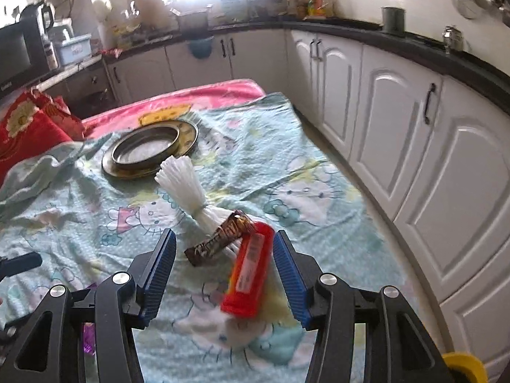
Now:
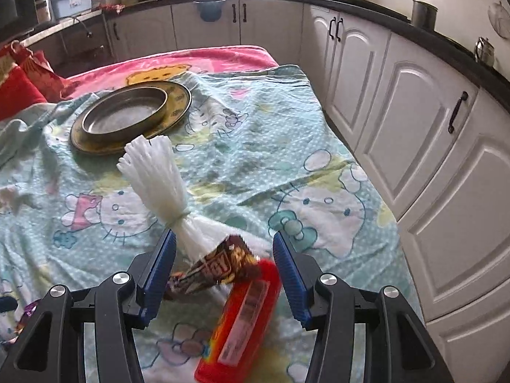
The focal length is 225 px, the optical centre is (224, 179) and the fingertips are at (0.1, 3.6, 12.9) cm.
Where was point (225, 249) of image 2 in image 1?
[232, 218]
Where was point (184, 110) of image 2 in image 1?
[193, 140]
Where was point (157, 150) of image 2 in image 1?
[182, 165]
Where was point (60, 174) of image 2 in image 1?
[100, 195]
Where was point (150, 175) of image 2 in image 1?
[180, 181]
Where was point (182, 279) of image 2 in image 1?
[207, 243]
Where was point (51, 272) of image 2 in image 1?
[102, 263]
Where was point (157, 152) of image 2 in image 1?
[182, 167]
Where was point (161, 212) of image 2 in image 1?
[189, 206]
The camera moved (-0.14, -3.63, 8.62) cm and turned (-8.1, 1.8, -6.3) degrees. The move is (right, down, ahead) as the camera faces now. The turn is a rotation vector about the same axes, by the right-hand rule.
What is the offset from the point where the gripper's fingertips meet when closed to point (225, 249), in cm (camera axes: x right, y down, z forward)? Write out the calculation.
Same point in image 1: (232, 218)
Lens distortion: small
Corrected for the turn = (232, 218) rotated by (8.1, -1.8, 6.3) degrees = (222, 186)
Shift in y = 186 - 249 = -63 px
Pixels from centre = 186 - 179 = 7 px
Depth = (focal length * move down - pixels from centre * move ahead) / shift = (225 * (-3.63) - 7 * 8.62) / (-63) = (-816.75 - 60.34) / (-63) = -877.09 / (-63) = 13.9 cm
Right of the camera = (x - centre x) * depth / focal length = (225 - 224) * 13.9 / 225 = 0.1 cm
Down from the camera = (y - centre y) * depth / focal length = (249 - 179) * 13.9 / 225 = 4.3 cm
From the fingertips = (right, down, depth) - fingertips = (0.1, 4.3, 13.9) - (0.1, 3.6, 12.9) = (0.0, 0.7, 1.0) cm
Would the fingertips close on that exact spot? maybe
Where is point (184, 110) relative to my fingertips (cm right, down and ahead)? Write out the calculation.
Same point in image 1: (193, 140)
Lens distortion: small
Corrected for the turn = (193, 140) rotated by (8.1, -1.8, 6.3) degrees = (191, 102)
Shift in y = 102 - 110 = -8 px, too small to triangulate
Depth by eye ~ 29.0 cm
Right of the camera ~ -5.4 cm
Down from the camera ~ -9.4 cm
From the fingertips = (right, down, depth) - fingertips = (-5.4, -9.4, 29.0) - (0.1, 3.6, 12.9) = (-5.5, -13.0, 16.1) cm
Would the fingertips close on that exact spot? no
